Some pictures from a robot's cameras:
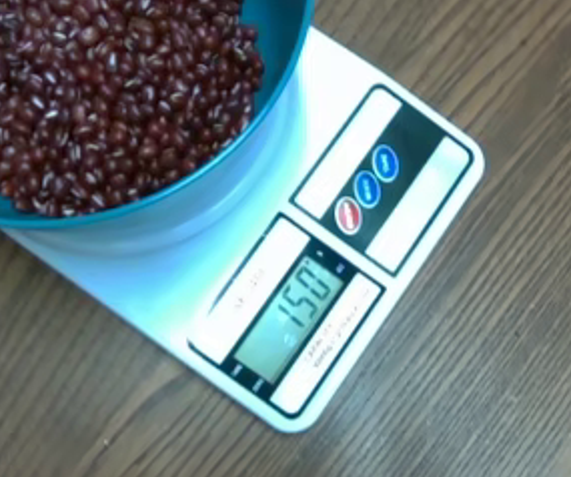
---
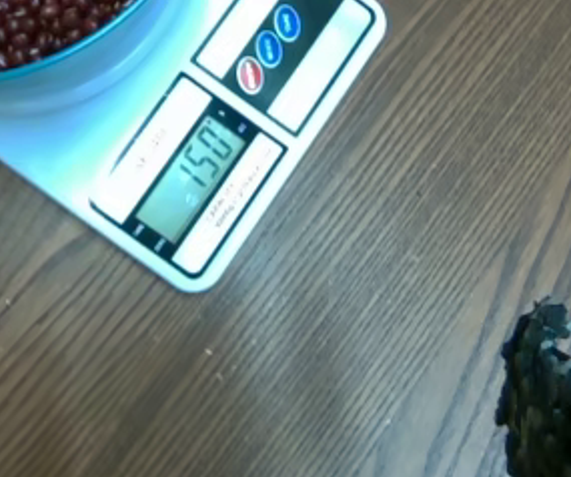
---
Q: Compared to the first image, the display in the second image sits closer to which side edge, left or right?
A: Left
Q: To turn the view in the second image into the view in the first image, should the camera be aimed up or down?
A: Up
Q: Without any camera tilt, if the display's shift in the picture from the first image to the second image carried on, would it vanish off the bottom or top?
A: Top
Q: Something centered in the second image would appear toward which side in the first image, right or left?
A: Right
